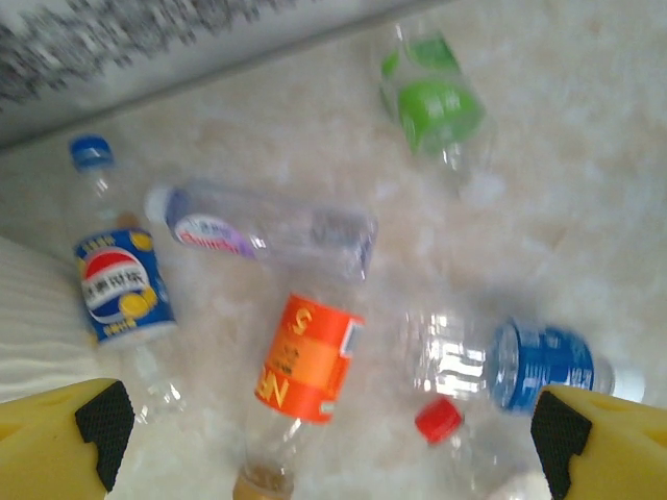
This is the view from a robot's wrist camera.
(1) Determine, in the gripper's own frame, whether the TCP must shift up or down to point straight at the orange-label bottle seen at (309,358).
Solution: Down
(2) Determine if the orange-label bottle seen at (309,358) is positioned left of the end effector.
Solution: Yep
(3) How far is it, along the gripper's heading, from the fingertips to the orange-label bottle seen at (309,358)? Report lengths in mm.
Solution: 142 mm
